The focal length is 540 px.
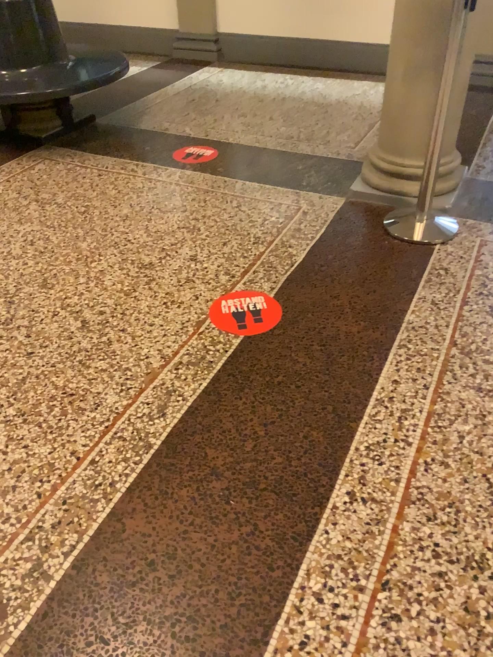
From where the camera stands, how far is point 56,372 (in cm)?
195

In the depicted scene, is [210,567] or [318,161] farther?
[318,161]

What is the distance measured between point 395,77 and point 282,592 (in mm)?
2373

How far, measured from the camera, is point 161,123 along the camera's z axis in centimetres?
412

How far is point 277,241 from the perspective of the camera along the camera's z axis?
2.66m

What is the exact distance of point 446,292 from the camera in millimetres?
2273

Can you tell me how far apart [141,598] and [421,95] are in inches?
94.8

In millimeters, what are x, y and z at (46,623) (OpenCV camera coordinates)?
(-466, 708, 1274)

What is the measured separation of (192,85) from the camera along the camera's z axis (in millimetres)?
4930

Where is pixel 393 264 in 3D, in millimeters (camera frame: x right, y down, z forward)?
(668, -259, 2465)

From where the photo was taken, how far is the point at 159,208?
2.96 m

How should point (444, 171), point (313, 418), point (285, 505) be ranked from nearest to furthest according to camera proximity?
point (285, 505), point (313, 418), point (444, 171)

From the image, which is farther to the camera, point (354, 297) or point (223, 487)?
point (354, 297)

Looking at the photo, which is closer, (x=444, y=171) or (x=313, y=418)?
(x=313, y=418)

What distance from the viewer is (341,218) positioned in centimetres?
281

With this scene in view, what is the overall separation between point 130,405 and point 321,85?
159 inches

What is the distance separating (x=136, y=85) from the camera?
16.2 feet

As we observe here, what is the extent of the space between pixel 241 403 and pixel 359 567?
64cm

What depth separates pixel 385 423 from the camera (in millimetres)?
1729

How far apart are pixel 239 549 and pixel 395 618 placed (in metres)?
0.41

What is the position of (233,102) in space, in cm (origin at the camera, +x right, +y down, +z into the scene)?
(-10, -179, 446)

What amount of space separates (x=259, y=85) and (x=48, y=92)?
218 cm

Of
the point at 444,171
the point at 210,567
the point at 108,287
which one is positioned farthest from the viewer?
the point at 444,171
